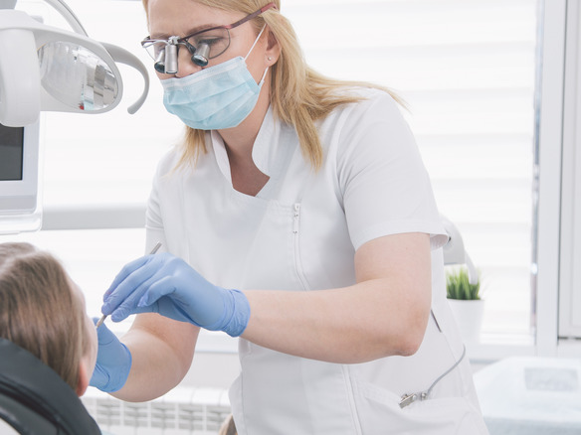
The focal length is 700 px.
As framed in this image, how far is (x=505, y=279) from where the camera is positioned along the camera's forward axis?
253 cm

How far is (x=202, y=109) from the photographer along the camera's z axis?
131 centimetres

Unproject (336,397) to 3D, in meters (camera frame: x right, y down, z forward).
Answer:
(0.08, 0.33, 1.28)

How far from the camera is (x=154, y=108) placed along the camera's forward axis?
2.57 meters

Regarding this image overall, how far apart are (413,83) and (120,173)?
1102mm

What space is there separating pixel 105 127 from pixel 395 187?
1655 mm

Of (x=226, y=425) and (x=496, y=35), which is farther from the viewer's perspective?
(x=496, y=35)

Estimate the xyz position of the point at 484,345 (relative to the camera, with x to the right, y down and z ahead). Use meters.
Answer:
(0.68, 0.45, 2.49)

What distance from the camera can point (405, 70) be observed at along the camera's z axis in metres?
2.48

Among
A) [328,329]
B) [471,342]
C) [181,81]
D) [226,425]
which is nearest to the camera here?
[328,329]

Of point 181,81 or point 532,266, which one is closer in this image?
point 181,81

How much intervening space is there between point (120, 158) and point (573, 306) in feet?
5.60

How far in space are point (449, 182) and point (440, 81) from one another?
1.16ft

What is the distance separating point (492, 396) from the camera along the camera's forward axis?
2.01m

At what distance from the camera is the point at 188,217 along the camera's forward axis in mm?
1408

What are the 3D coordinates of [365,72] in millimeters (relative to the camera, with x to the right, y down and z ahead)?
(266, -513, 2498)

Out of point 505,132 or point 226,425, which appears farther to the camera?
point 505,132

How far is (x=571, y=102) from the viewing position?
8.02 feet

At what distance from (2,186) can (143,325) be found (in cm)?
41

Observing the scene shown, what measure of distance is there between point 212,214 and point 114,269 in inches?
51.9

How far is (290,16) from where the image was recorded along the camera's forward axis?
2483 millimetres

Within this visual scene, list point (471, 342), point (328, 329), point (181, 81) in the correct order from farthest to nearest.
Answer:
point (471, 342) → point (181, 81) → point (328, 329)

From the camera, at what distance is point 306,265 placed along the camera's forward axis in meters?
1.27
